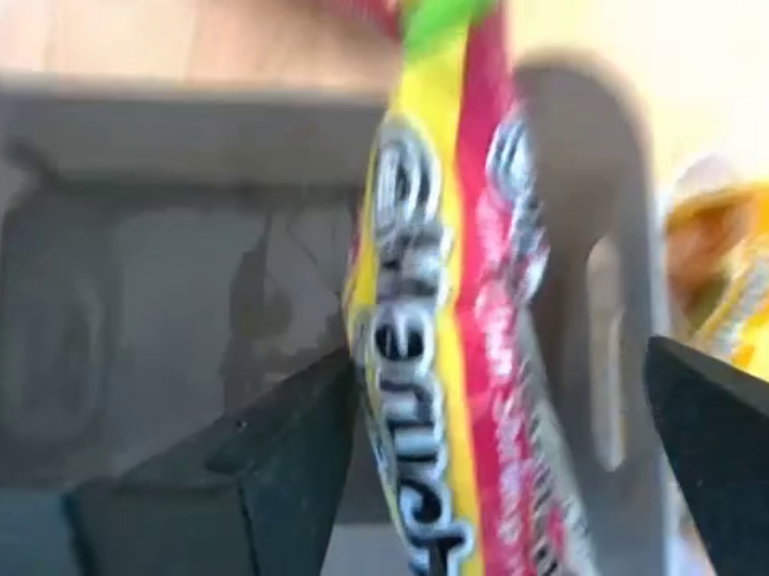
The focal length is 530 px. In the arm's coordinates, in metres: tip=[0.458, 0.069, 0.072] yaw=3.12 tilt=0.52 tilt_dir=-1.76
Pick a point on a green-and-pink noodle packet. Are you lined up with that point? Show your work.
Green-and-pink noodle packet: pixel (439, 317)
Where the gripper would land: (499, 377)
Gap right in the image ~ -0.014 m
Gap up in the image ~ 0.010 m
Image right, in the arm's axes = (cos(yaw), sin(yaw)) = (cos(3.12), sin(3.12)) = (-1.000, 0.022)
Image up, in the arm's axes = (-sin(yaw), cos(yaw)) = (-0.022, -1.000)
Move = gap right * image right + gap up * image up = -0.014 * (-1.000, 0.022) + 0.010 * (-0.022, -1.000) = (0.014, -0.010) m
New position = tip + move = (0.458, 0.069) + (0.014, -0.010) = (0.472, 0.059) m
Distance to move = sqrt(0.014**2 + (-0.010)**2) = 0.017 m
Lined up (within 0.02 m)? 0.017 < 0.02, so yes
